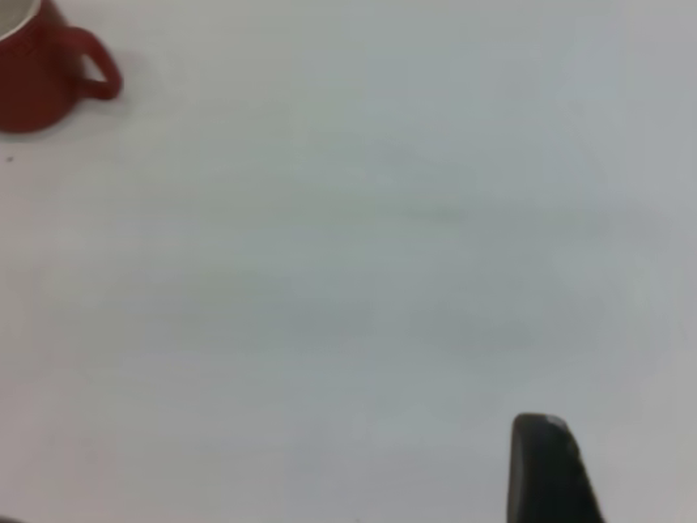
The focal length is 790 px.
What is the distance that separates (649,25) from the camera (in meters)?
0.61

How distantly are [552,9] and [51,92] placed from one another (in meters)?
0.38

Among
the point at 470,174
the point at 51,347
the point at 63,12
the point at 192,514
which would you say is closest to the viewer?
the point at 192,514

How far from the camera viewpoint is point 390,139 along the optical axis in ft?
1.88

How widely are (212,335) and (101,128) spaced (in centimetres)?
19.1

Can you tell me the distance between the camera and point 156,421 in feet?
1.58

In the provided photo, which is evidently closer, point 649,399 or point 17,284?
point 649,399

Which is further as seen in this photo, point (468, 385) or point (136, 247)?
point (136, 247)

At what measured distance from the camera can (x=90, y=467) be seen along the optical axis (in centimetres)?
47.1

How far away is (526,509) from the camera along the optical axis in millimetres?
94

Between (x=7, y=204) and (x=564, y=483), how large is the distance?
534 mm

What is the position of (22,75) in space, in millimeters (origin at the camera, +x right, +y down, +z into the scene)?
(-213, -122, 530)

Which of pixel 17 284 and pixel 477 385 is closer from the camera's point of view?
pixel 477 385

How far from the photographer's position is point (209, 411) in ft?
1.59

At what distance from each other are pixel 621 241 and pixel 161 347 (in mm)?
307

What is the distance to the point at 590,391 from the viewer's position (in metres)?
0.48

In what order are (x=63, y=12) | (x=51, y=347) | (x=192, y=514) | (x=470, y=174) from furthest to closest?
1. (x=63, y=12)
2. (x=470, y=174)
3. (x=51, y=347)
4. (x=192, y=514)

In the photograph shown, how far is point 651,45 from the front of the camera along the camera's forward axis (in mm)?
604

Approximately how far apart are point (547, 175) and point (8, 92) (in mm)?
368

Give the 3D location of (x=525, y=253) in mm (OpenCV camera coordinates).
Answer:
(117, -6, 525)

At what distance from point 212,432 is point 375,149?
22.7 centimetres

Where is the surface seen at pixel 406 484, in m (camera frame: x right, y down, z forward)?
(0.033, 0.128, 0.458)

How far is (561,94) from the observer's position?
0.59 meters
